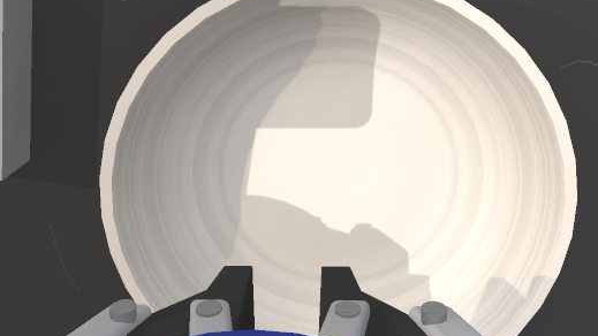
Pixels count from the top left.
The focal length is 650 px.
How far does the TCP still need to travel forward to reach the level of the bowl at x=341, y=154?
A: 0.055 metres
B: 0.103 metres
A

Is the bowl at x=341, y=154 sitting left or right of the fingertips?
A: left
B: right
B

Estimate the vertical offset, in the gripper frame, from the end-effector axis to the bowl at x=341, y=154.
0.012 metres up

